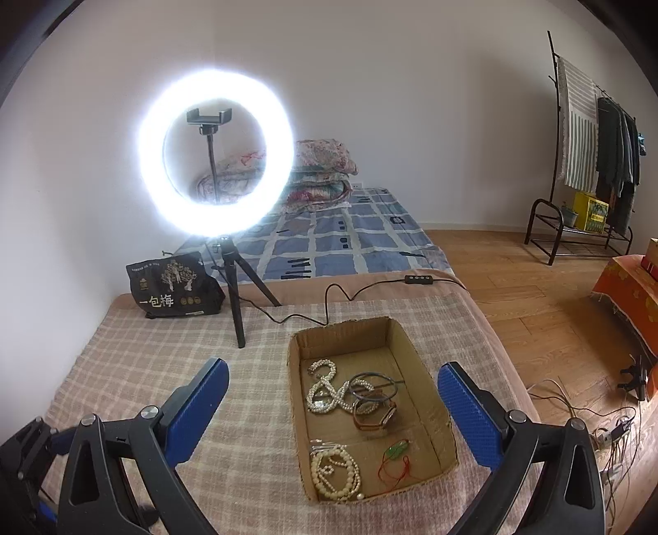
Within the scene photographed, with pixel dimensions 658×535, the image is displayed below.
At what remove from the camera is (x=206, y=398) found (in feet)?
0.276

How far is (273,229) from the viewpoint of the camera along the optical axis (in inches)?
39.37

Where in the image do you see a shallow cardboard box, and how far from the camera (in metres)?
(427,415), 0.289 metres

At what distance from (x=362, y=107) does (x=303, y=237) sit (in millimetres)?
1009

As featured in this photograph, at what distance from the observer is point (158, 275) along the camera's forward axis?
19.12 inches

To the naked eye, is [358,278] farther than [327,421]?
Yes

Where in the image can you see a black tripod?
(230, 288)

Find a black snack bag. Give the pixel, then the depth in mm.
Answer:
(172, 292), 501 mm

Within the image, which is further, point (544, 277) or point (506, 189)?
point (506, 189)

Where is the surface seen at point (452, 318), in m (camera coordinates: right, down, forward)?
(0.243, 0.064, 0.467)

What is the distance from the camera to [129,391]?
0.341 metres

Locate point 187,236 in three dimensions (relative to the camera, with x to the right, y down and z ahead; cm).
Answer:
(-67.7, -23.5, 104.1)

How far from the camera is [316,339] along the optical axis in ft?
1.315

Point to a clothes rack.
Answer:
[584, 164]

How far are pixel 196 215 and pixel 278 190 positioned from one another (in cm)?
15.1

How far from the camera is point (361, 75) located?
1.119m

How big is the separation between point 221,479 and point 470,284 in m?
1.244

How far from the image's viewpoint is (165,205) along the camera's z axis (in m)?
0.350

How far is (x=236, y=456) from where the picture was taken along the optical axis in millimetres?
272

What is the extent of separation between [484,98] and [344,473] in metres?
1.987

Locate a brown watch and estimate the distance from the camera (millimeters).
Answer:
(376, 415), 316 millimeters

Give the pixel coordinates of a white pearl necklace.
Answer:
[325,387]

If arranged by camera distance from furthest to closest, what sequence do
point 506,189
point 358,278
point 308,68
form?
point 506,189 > point 308,68 > point 358,278
